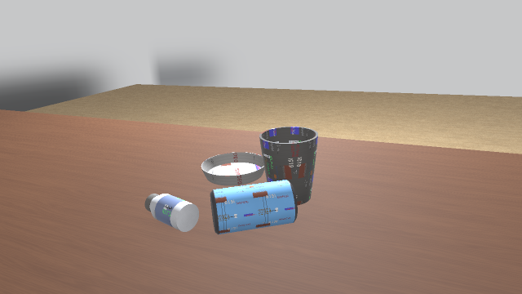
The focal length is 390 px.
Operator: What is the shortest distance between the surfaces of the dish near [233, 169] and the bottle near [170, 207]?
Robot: Approx. 11.7 cm
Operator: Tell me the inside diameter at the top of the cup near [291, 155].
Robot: Approx. 9.1 cm
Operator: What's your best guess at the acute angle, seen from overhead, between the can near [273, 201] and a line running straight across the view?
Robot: Approx. 12°
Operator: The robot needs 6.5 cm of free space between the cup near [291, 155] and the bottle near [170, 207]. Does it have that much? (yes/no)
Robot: Yes
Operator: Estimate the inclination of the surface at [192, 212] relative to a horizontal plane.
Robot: Approx. 90°
